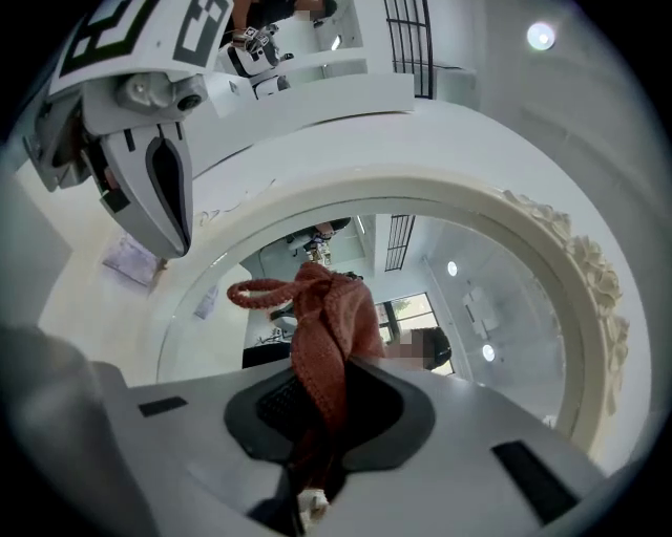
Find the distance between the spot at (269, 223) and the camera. 0.227 meters
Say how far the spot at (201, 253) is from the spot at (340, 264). 6.262 meters
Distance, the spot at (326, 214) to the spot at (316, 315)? 0.183 meters
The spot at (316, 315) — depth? 0.095 meters
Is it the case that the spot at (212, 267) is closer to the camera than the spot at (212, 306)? Yes
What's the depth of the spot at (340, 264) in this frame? 6.445 meters
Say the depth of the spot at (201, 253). 0.200 meters
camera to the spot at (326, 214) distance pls 0.237 meters
